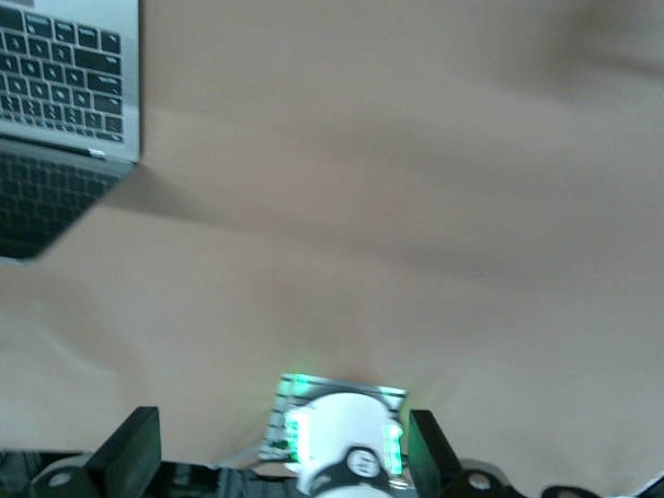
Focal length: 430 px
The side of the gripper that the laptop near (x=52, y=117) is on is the left.
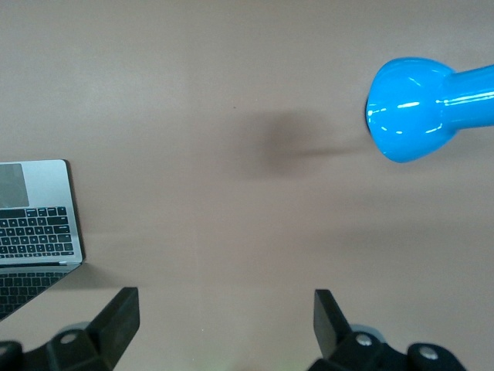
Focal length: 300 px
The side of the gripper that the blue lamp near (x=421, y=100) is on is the right.
